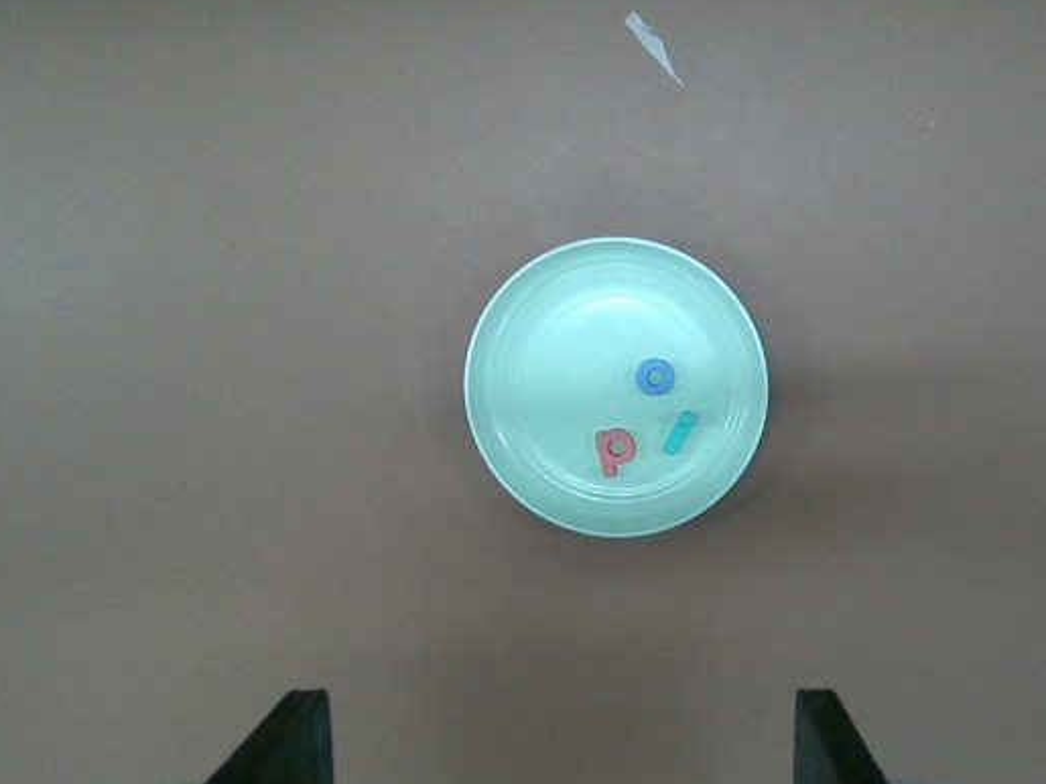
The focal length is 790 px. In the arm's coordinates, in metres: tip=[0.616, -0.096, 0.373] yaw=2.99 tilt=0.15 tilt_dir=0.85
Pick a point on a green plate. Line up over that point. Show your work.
Green plate: at (616, 368)
Spot straight below the gripper: (644, 384)
Gap right in the image ≈ -0.019 m
Gap up in the image ≈ 0.010 m
Image right, in the arm's axes = (cos(yaw), sin(yaw)) = (cos(2.99), sin(2.99)) = (-0.989, 0.151)
Image up, in the arm's axes = (-sin(yaw), cos(yaw)) = (-0.151, -0.989)
Move = gap right × image right + gap up × image up = -0.019 × (-0.989, 0.151) + 0.010 × (-0.151, -0.989) = (0.017, -0.013) m
Target = tip + move = (0.616, -0.096) + (0.017, -0.013) = (0.633, -0.109) m
Length of the move = √(0.017² + (-0.013)²) = 0.021 m
Lined up before the move (within 0.02 m)? 0.021 ≥ 0.02, so no
